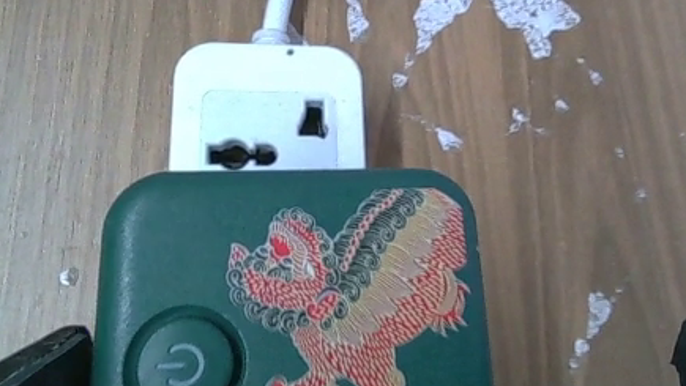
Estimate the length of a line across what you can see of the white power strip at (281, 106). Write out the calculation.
Physical size ≈ 4.8 cm
Opposite edges: (174, 106), (361, 106)
Size in the image = 361 − 174 = 187 px
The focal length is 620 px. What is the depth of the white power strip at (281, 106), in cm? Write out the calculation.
Depth = focal length × physical size / size in the image = 620 × 4.8 / 187 = 15.9 cm
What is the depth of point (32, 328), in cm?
16.1
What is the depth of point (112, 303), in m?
0.084
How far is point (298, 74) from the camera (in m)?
0.163
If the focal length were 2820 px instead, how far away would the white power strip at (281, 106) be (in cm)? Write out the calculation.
Depth = focal length × physical size / size in the image = 2820 × 4.8 / 187 = 72.4 cm
